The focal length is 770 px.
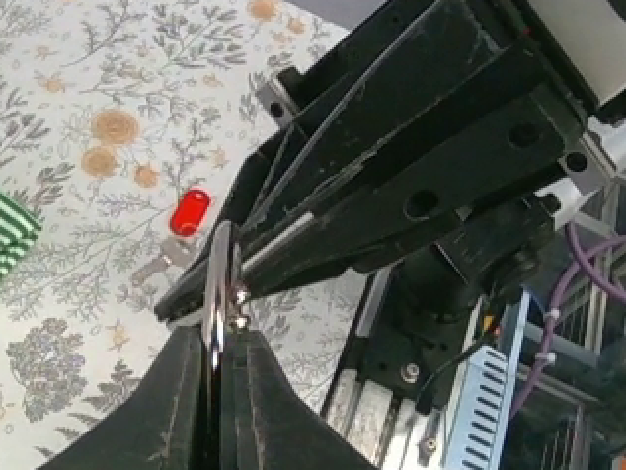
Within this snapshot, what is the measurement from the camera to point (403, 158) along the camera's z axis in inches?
8.73

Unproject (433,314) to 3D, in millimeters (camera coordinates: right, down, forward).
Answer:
(92, 62, 612)

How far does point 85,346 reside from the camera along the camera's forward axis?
522mm

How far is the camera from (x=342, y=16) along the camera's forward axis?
848 mm

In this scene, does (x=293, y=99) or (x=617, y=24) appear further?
(x=293, y=99)

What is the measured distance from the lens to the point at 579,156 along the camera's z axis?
0.741 feet

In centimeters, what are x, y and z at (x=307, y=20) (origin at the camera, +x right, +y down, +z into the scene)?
(-0.7, -21.6, 78.4)

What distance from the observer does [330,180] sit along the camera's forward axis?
0.22m

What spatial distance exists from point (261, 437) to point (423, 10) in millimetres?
162

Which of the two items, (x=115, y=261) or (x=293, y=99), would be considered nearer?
(x=293, y=99)

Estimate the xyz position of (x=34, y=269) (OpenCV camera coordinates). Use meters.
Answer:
(-0.203, 0.025, 0.541)

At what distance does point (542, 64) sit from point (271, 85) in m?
0.10

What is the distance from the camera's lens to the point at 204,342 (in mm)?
129

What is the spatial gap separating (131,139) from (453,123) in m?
0.46

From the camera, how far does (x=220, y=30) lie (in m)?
0.74

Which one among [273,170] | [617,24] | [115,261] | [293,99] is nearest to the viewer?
[617,24]

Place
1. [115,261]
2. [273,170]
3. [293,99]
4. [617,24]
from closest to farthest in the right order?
1. [617,24]
2. [273,170]
3. [293,99]
4. [115,261]

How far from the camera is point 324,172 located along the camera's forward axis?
22.1 cm

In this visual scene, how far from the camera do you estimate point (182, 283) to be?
22.1 cm

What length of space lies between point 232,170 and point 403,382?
0.22 m

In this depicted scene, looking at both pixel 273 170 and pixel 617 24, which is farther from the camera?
pixel 273 170

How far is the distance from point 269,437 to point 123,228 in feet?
1.69

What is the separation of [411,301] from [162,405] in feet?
1.72
